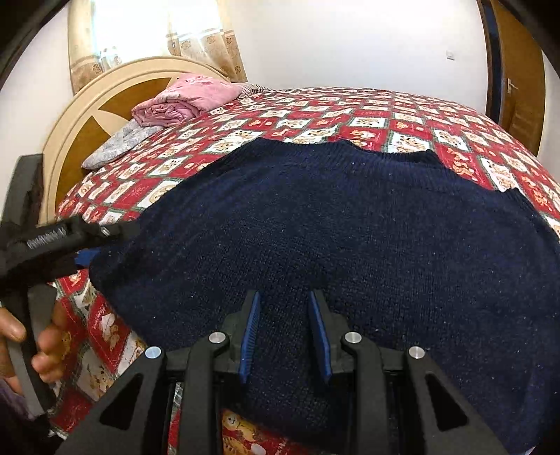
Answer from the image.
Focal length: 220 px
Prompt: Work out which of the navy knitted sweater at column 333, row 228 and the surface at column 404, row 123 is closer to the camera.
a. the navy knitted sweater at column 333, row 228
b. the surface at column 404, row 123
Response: a

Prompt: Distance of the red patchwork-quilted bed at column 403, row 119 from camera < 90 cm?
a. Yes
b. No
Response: a

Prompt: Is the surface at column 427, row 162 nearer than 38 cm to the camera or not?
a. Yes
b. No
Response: a

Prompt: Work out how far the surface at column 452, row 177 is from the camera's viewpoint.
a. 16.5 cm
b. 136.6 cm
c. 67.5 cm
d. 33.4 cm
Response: a

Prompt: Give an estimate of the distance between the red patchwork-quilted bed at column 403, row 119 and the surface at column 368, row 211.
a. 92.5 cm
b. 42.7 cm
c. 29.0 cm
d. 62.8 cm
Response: b

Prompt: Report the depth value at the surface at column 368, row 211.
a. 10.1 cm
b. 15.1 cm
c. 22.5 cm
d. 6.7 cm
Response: b

